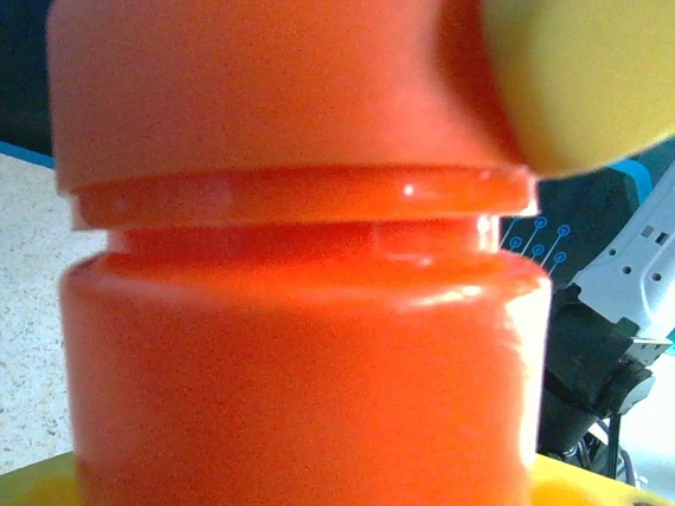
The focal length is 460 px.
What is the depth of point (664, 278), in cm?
32.0
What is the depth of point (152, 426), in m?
0.05
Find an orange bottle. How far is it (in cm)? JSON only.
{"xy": [304, 330], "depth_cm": 4.3}
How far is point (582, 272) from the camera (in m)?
0.37
